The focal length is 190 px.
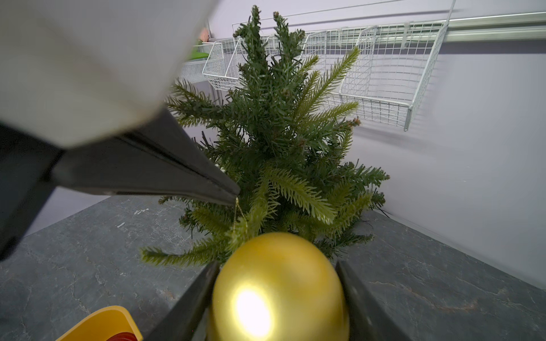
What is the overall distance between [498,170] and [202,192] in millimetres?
505

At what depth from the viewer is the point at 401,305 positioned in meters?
0.337

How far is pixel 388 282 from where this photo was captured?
14.50 inches

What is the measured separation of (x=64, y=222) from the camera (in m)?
0.550

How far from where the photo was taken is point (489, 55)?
0.301 meters

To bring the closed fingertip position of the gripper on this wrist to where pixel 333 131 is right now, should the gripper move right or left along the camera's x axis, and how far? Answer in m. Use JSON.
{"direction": "right", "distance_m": 0.056}

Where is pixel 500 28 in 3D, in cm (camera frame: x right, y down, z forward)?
(32.8, -18.6, 27.6)

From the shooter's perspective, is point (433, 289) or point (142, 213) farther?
point (142, 213)

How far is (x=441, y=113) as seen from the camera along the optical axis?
36.8cm

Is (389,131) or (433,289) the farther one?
(389,131)

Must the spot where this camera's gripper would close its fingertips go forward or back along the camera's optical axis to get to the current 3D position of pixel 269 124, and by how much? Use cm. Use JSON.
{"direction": "forward", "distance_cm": 10.5}

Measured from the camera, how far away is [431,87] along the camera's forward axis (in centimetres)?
36.4

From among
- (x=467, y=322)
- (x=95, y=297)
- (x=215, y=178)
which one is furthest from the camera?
(x=95, y=297)

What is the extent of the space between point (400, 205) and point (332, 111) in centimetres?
40.1

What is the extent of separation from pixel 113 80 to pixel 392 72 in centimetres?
47.7

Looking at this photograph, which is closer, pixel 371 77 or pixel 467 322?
pixel 467 322

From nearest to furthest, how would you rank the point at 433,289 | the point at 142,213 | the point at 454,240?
the point at 433,289
the point at 454,240
the point at 142,213

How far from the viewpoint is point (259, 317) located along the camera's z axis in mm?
66

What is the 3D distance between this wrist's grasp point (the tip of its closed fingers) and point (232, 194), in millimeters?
45

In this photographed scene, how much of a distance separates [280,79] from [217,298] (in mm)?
175

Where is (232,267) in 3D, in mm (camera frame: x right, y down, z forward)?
(-17, 39, 78)

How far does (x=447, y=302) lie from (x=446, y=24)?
436mm

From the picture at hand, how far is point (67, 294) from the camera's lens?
0.388 metres

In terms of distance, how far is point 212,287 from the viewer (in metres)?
0.084

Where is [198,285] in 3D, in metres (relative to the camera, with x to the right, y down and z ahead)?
(-0.030, 0.044, 0.076)

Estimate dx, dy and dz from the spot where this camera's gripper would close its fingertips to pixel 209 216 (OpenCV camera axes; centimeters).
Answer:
(-6.9, -0.1, 10.5)

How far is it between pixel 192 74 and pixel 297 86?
52.3cm
